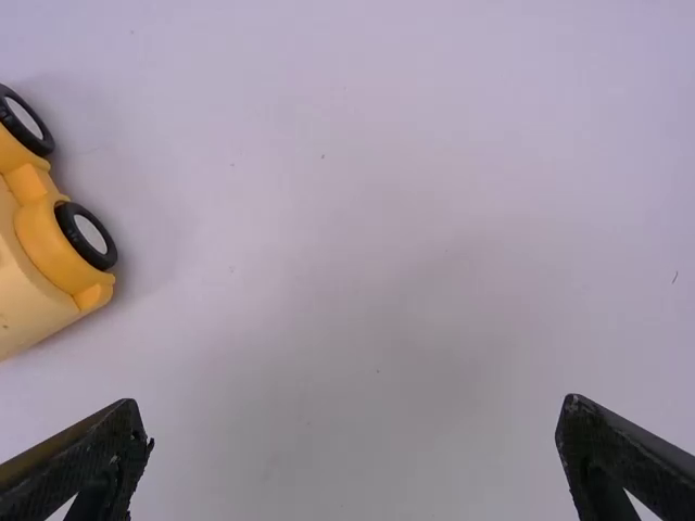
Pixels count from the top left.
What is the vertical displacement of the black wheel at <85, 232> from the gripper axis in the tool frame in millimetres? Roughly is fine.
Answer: 20 up
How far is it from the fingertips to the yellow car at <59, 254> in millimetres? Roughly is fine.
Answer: 106
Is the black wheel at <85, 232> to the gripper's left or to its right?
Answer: left
